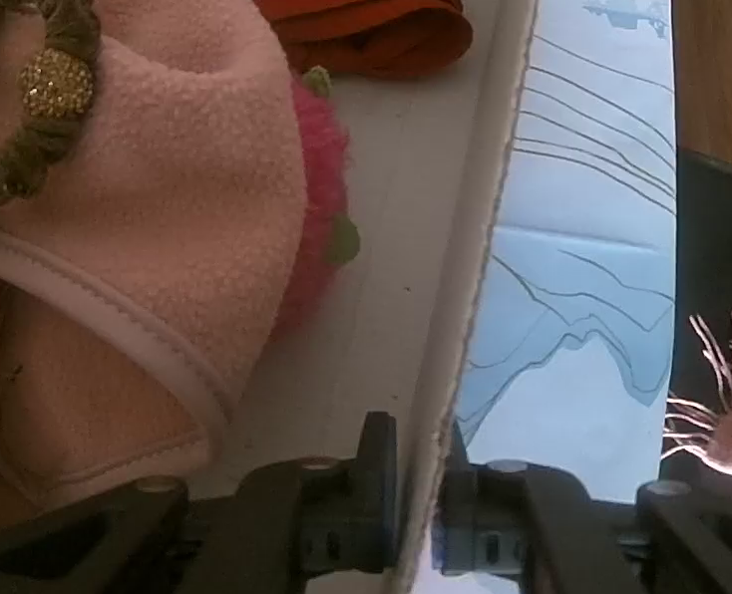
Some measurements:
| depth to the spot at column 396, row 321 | 9.0 inches. |
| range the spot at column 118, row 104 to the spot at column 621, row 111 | 7.6 inches. |
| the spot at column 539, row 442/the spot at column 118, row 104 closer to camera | The spot at column 118, row 104. |
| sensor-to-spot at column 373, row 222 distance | 9.4 inches. |
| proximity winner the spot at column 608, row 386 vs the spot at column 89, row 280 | The spot at column 89, row 280. |
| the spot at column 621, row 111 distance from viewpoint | 10.2 inches. |
